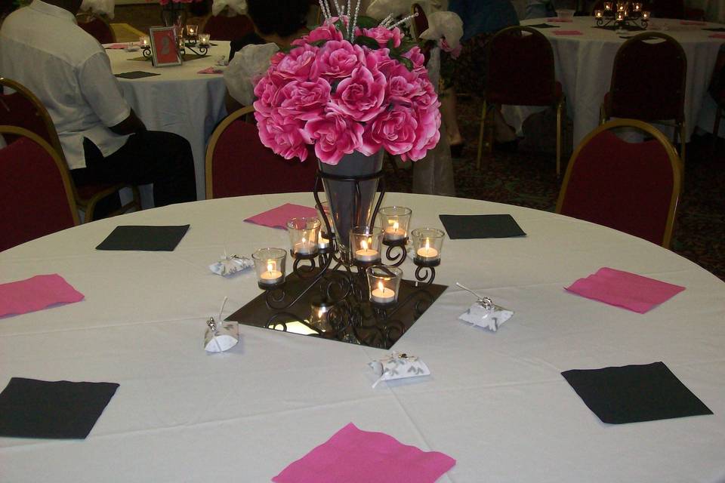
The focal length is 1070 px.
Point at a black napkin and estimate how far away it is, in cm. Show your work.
Pixel: (635, 394)
Edges: (561, 374), (711, 410)
Span in the image = √((711 − 561)² + (410 − 374)²) = 154 px
True span ≈ 25.8 cm
Distance from the camera = focal length × true span ÷ span in the image = 1070 × 25.8 ÷ 154 = 179.3 cm
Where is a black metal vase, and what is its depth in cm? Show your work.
Pixel: (351, 192)
Edges: (342, 253), (359, 152)
Span in the image = √((359 − 342)² + (253 − 152)²) = 102 px
True span ≈ 20.0 cm
Distance from the camera = focal length × true span ÷ span in the image = 1070 × 20.0 ÷ 102 = 209.8 cm
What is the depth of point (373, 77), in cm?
191.3
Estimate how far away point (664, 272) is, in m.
2.22
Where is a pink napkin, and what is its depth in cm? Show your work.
Pixel: (625, 290)
Edges: (566, 287), (683, 290)
Span in the image = √((683 − 566)² + (290 − 287)²) = 117 px
True span ≈ 23.1 cm
Distance from the camera = focal length × true span ÷ span in the image = 1070 × 23.1 ÷ 117 = 211.3 cm
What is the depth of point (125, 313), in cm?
205.6
